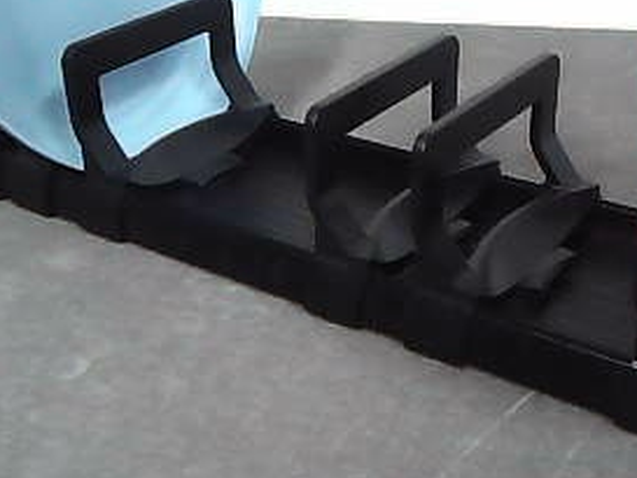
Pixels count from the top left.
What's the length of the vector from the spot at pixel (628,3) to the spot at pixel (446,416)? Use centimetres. The real-world distance between the spot at pixel (628,3) and the spot at pixel (446,416) is approximately 43.2 cm.
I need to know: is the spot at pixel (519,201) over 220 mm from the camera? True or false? True.
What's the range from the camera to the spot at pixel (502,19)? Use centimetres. Relative to the camera, the spot at pixel (502,19) sits at a depth of 71.0 cm.
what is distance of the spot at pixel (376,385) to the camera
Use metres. The z-distance from the camera to the spot at pixel (376,385) is 0.358 m.
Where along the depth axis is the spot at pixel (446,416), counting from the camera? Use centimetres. Seen from the camera, the spot at pixel (446,416) lies at a depth of 34.4 cm.
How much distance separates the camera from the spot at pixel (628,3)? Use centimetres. Relative to the camera, the spot at pixel (628,3) sits at a depth of 69.2 cm.
